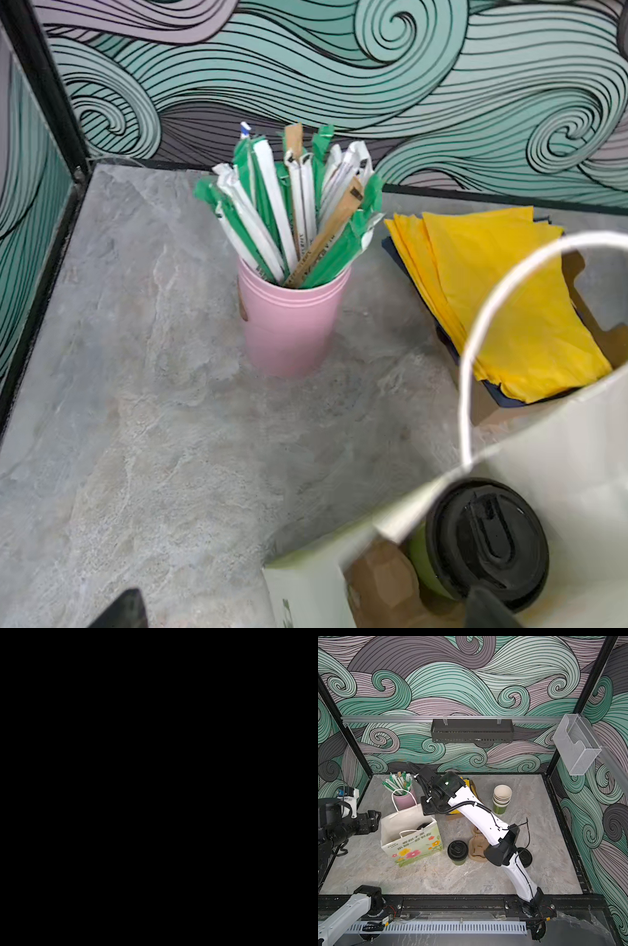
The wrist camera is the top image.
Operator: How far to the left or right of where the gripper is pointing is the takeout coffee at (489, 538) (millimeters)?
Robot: Right by 130 mm.
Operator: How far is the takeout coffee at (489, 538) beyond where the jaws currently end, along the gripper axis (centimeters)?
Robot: Around 14 cm.
